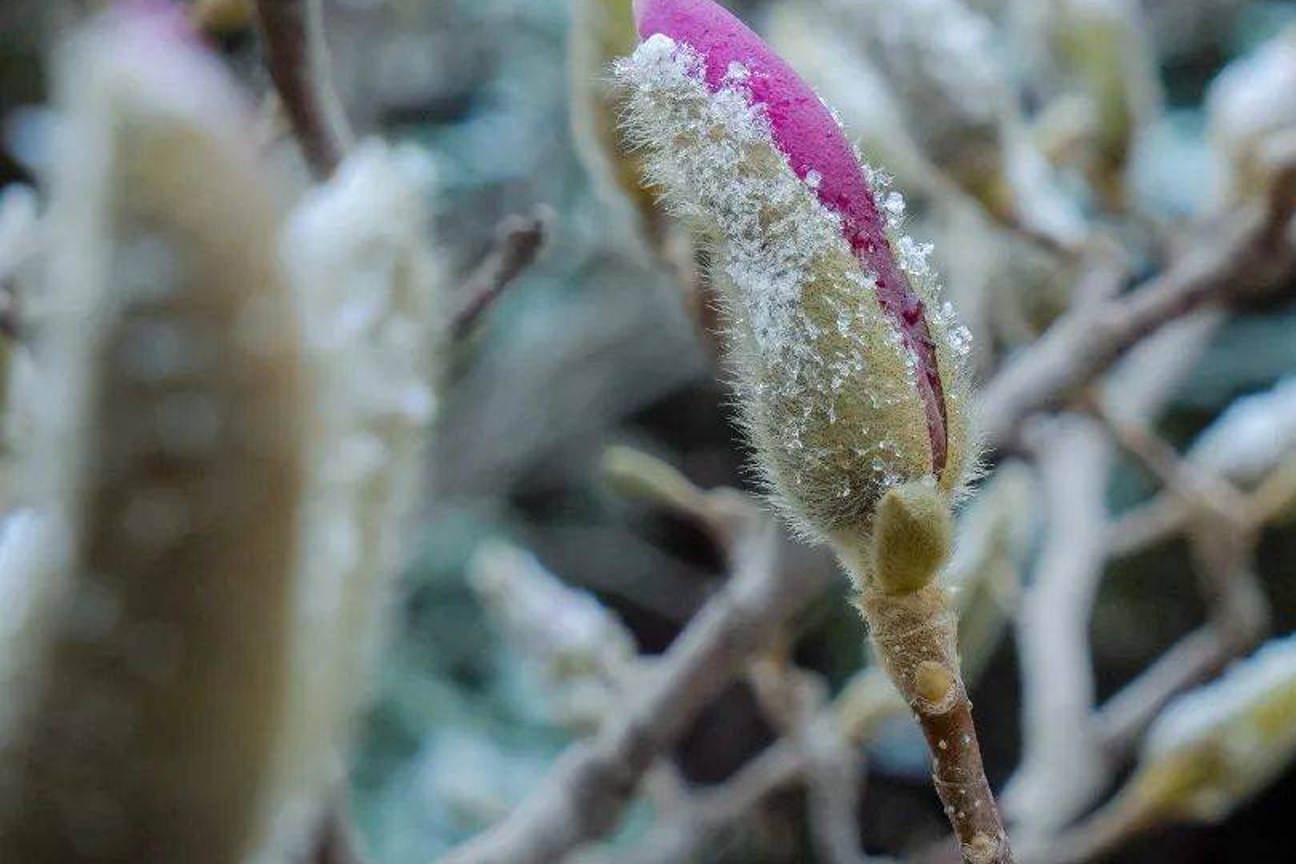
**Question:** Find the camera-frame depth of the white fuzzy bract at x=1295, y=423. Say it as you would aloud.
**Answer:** Twenty-three centimetres

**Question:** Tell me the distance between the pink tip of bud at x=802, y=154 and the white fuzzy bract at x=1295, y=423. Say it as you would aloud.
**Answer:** Eleven centimetres

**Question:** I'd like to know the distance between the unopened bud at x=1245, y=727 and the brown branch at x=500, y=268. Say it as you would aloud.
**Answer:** Eight centimetres

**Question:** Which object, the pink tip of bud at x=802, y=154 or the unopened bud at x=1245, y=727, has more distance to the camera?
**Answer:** The unopened bud

